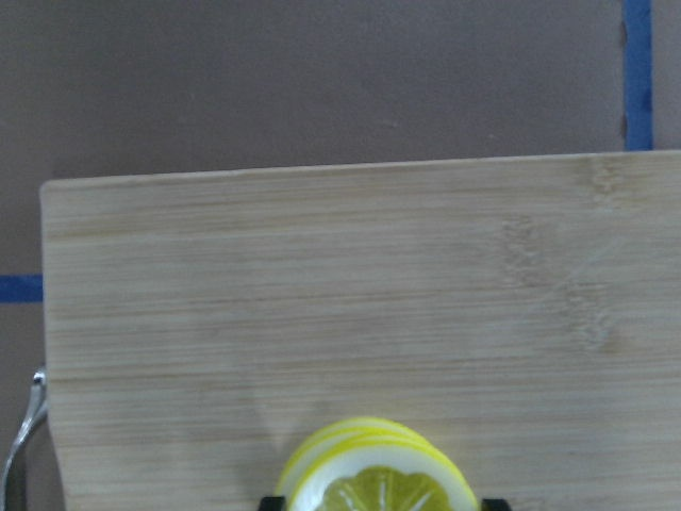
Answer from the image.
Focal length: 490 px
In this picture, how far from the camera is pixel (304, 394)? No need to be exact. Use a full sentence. Looking through the camera, pixel (304, 394) is about 162 millimetres away.
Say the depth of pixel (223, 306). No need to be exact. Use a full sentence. From where the picture was taken, pixel (223, 306) is about 162 millimetres away.
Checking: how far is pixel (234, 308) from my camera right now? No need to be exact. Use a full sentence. From the lens, pixel (234, 308) is about 162 millimetres away.
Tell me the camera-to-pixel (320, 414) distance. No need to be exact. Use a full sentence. The depth of pixel (320, 414) is 162 millimetres.
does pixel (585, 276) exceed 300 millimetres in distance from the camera no
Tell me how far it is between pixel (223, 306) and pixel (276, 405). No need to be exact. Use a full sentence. Going straight from pixel (223, 306) to pixel (276, 405) covers 37 millimetres.
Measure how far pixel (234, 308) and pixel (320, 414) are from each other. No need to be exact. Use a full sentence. Pixel (320, 414) lies at a distance from pixel (234, 308) of about 45 millimetres.
